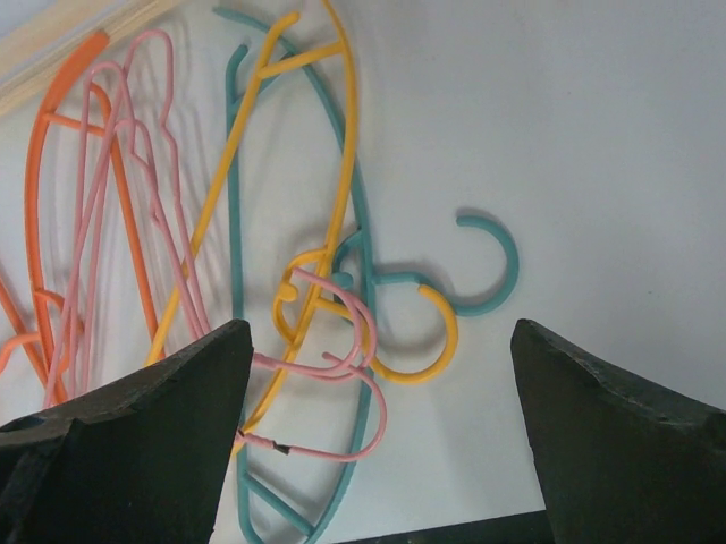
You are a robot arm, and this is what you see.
**Relative to the yellow hook near 454,337, does the gripper go away from or toward it when sliding slightly right in the camera's view?**
toward

**Swiping the teal hook near 513,261 toward the gripper: right or left, from the camera's view?**
left

**Going by the picture, should the teal hook near 513,261 be shifted left or right to make it more off-centre?**
right

**Moving your eyes upward from the bottom of the picture, which do you hit first: the pink hook near 360,343 or the teal hook near 513,261?**
the pink hook

**Picture a shutter sliding up over the image from the bottom. Which gets covered first: the teal hook near 513,261 or the pink hook near 360,343?**
the pink hook

**To place a caption next to the yellow hook near 454,337 inside the gap between the yellow hook near 454,337 and the gripper, should it sit to the left or right of the yellow hook near 454,337?**
left

